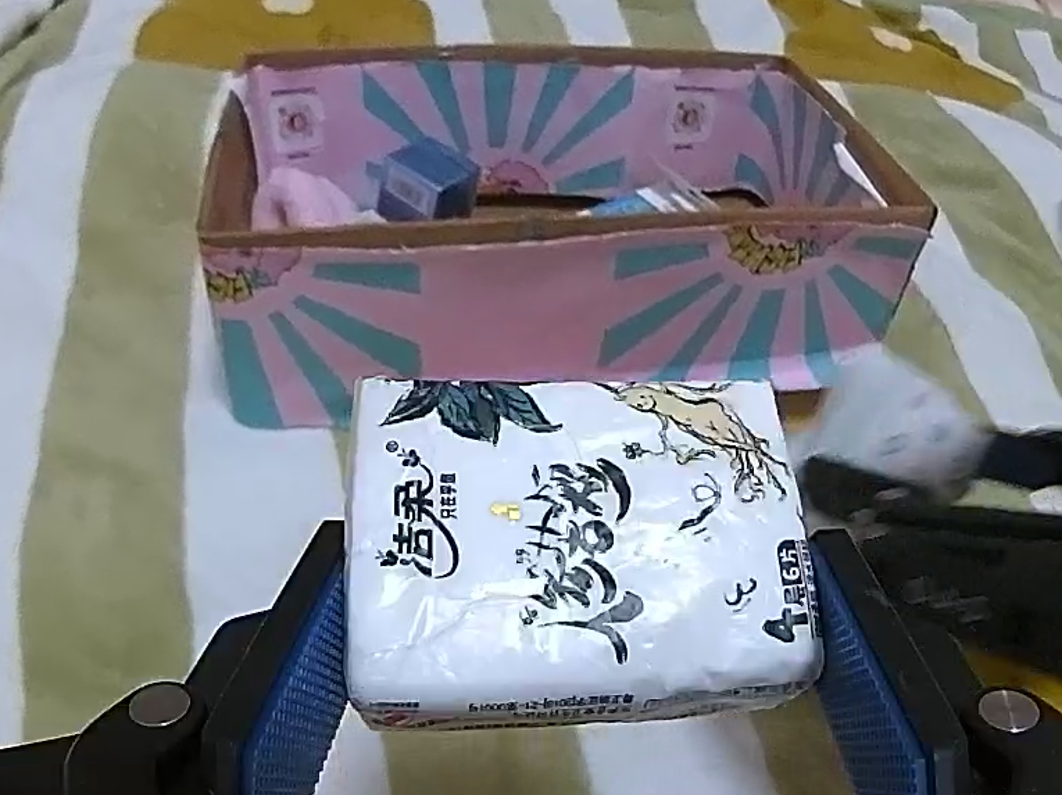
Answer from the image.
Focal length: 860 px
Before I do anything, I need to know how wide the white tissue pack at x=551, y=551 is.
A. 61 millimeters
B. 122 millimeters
A.
